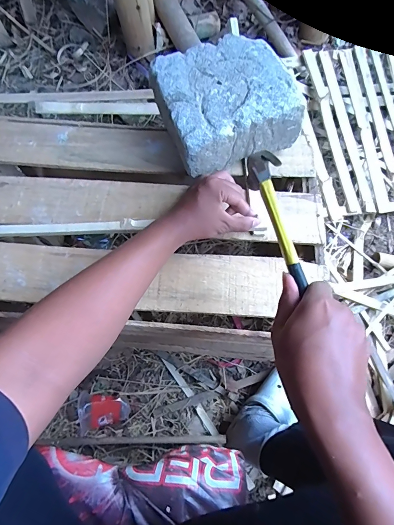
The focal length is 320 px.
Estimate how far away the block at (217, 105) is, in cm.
51.0
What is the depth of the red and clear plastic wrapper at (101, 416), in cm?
70.3
